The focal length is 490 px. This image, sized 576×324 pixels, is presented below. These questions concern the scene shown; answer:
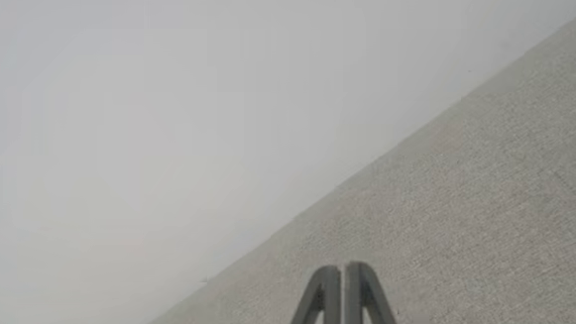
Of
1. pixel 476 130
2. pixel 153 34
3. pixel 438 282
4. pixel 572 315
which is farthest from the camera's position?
pixel 153 34

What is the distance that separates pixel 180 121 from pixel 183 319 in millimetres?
217

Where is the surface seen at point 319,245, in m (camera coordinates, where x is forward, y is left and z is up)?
(0.384, -0.025, -0.066)

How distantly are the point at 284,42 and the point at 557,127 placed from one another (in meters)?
0.342

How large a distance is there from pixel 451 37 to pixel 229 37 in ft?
0.841

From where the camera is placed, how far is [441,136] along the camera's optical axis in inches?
15.07

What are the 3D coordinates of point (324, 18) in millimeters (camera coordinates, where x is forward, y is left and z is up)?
(559, -42, 161)

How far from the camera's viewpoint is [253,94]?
568 mm

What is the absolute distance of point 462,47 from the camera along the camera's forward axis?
574 millimetres

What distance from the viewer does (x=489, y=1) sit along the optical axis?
0.557m

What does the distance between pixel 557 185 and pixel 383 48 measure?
0.351 metres

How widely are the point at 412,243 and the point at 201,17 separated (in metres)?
0.362

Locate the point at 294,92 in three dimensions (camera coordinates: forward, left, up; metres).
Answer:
(0.578, -0.009, 0.080)

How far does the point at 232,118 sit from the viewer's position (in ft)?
1.867

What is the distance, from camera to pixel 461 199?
30.1 cm

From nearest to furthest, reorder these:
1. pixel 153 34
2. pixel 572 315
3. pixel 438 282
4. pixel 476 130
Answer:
1. pixel 572 315
2. pixel 438 282
3. pixel 476 130
4. pixel 153 34

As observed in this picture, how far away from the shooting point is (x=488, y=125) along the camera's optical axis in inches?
13.64

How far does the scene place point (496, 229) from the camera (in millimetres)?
261

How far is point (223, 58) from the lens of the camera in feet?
1.845

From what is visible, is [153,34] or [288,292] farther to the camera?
[153,34]

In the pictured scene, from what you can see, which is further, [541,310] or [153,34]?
[153,34]

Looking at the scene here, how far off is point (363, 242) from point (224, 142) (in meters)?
0.274
